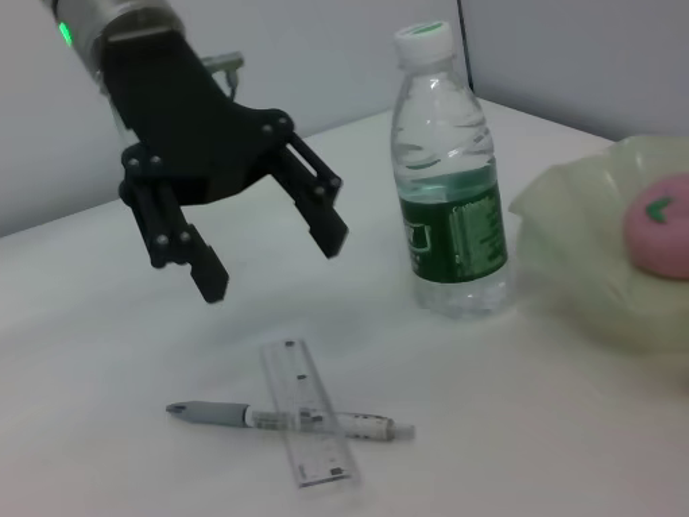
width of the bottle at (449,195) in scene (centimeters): 6.0
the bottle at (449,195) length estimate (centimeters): 18.0
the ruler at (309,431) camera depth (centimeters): 44.4
